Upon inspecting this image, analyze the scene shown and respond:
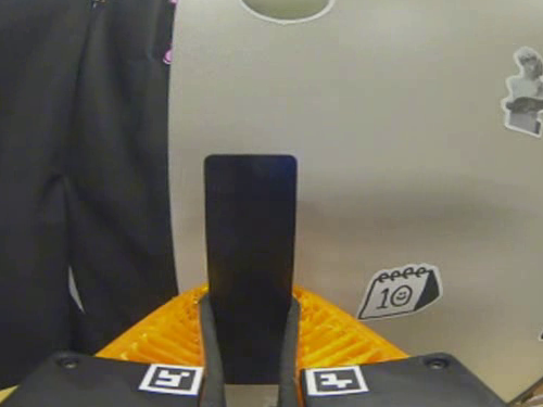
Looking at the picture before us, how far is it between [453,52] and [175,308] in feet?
0.65

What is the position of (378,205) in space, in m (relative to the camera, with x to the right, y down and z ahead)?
(0.053, 0.001, 0.172)

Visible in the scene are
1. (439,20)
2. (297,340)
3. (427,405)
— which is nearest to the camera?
(427,405)

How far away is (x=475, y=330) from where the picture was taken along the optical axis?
0.18m

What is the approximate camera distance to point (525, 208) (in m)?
0.18

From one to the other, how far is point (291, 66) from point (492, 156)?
12.4 centimetres

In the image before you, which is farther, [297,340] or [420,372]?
[297,340]

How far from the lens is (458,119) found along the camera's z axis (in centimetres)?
16.8

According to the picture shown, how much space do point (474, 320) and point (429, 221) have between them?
83 mm

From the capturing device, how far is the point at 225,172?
120 mm

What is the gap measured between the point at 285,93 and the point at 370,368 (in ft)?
0.44

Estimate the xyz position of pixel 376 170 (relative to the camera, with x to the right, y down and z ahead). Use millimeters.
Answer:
(51, -18, 169)

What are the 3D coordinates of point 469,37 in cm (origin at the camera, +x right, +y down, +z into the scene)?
(11.7, -10.6, 16.2)

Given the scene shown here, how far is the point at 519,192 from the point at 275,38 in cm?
16.9

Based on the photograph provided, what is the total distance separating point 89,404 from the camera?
0.198ft

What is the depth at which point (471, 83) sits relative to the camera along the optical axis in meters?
0.17

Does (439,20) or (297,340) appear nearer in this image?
(297,340)

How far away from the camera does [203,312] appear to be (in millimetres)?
118

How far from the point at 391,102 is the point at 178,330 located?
149 millimetres

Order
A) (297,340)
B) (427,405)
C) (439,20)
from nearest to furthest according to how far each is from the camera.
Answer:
(427,405) < (297,340) < (439,20)

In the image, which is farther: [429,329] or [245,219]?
[429,329]

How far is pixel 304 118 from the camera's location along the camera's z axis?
0.536 ft

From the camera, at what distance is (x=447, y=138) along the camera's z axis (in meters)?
0.17
